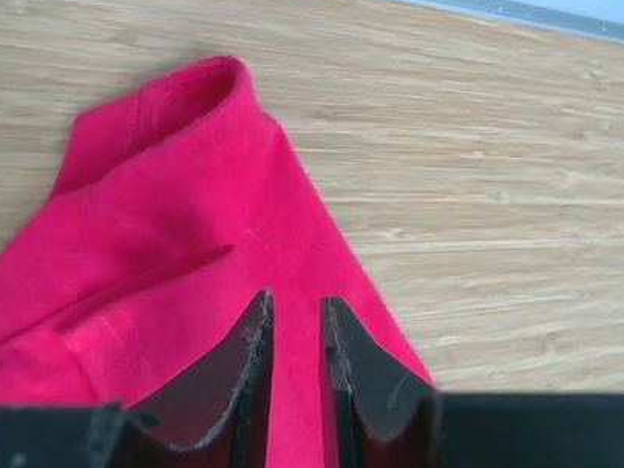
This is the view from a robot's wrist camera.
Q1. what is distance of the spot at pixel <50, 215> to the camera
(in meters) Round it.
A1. around 0.20 m

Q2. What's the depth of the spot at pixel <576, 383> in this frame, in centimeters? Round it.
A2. around 33 cm

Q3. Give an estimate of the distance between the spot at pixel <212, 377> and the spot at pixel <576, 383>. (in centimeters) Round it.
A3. around 29 cm

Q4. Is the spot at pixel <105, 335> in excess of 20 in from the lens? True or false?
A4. false

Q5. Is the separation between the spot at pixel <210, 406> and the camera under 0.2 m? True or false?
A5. true

